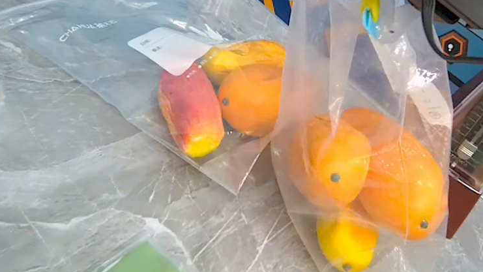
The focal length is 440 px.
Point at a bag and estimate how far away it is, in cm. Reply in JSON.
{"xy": [363, 130], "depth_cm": 34.7}
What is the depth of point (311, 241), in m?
0.42
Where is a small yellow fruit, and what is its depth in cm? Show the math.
Location: (345, 239)
Endpoints: (318, 237), (373, 251)
Size in pixels = sqrt((373 - 318)^2 + (251 - 237)^2) = 57 px
True size: about 4.9 cm
Distance = focal length * true size / size in pixels = 440 * 4.9 / 57 = 37.8 cm
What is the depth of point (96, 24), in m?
0.52
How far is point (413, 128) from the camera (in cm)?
34.3
